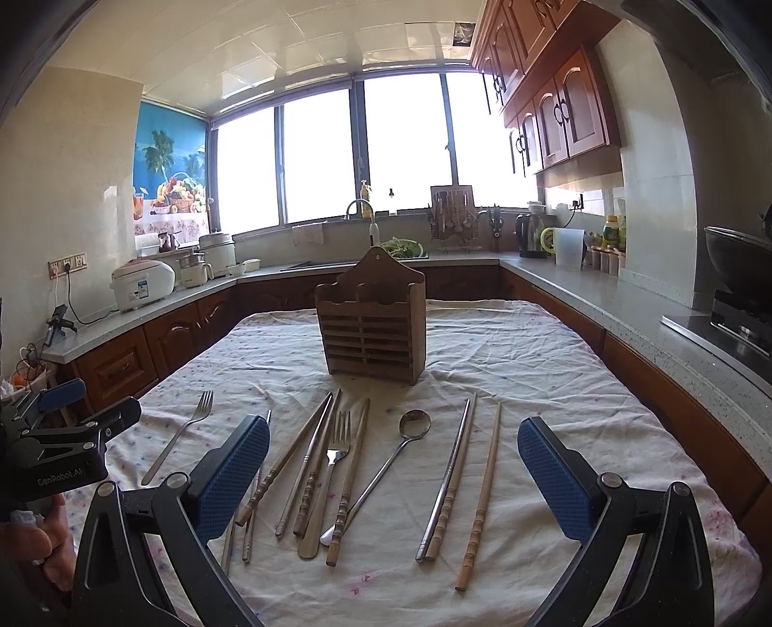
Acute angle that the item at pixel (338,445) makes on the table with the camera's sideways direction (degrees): 87 deg
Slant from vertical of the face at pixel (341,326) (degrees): 1 deg
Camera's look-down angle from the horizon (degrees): 16 deg
